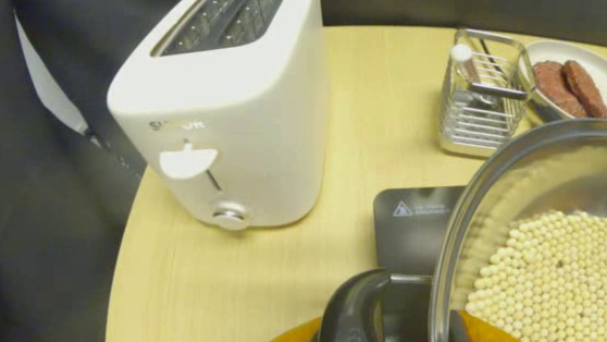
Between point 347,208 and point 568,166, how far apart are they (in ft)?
0.651

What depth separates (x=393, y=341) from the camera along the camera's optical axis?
6.96 inches

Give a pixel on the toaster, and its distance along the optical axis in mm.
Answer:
(227, 97), 189 mm

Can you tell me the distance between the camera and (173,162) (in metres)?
0.214

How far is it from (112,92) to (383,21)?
456mm

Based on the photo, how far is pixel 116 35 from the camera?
53.2 centimetres

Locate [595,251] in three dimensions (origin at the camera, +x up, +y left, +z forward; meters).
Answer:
(-0.065, -0.193, 0.168)

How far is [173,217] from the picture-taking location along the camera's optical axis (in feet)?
1.125

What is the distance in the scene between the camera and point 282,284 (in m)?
0.285

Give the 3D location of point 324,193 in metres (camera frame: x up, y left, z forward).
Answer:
(-0.025, -0.020, 0.337)

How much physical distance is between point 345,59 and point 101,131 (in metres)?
0.659

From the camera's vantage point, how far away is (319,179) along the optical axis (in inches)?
12.39

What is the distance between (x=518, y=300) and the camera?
0.160 metres

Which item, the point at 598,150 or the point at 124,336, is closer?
the point at 598,150

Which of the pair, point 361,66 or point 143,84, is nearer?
point 143,84

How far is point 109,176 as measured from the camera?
76.1cm

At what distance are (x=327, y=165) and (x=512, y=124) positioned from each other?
0.195m

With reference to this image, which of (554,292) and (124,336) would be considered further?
(124,336)
